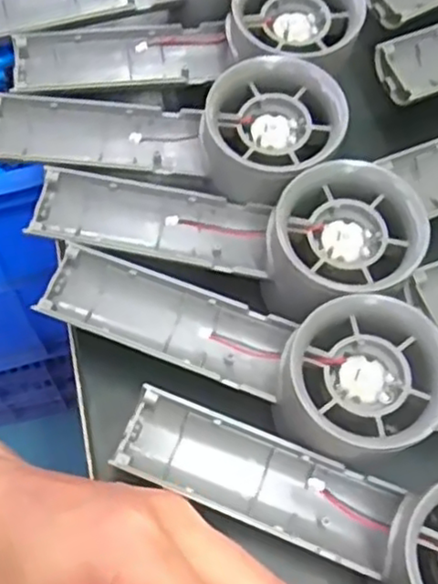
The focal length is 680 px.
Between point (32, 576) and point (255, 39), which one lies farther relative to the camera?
point (255, 39)

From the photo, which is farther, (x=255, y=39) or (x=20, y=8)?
(x=20, y=8)

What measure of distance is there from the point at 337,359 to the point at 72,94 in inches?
6.93

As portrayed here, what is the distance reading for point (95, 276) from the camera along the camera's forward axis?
0.946 ft

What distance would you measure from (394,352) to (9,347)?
53.4cm

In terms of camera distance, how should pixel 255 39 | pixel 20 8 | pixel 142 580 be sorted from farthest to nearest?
pixel 20 8 > pixel 255 39 > pixel 142 580

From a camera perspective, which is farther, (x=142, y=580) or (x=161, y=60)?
(x=161, y=60)

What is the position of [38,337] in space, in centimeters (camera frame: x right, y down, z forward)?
(-19.3, 4.8, 70.7)

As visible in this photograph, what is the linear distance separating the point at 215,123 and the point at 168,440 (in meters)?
0.133

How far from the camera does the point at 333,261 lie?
0.905 ft

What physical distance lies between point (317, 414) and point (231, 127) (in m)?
0.128

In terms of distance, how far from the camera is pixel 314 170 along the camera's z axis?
281 millimetres

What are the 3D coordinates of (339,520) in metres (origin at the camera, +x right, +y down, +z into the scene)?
(0.046, 0.088, 0.258)

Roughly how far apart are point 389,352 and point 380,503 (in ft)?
0.186

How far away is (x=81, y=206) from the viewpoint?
1.001 ft

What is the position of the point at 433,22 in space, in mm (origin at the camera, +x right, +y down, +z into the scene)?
(101, -127, 350)

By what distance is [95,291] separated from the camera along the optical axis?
0.288 meters

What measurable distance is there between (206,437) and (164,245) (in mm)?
88

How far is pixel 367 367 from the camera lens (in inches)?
10.18

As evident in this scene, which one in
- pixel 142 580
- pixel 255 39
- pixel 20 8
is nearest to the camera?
pixel 142 580

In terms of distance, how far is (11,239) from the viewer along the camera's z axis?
529 millimetres

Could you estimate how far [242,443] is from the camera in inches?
10.30

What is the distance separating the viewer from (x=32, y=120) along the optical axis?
0.319 m
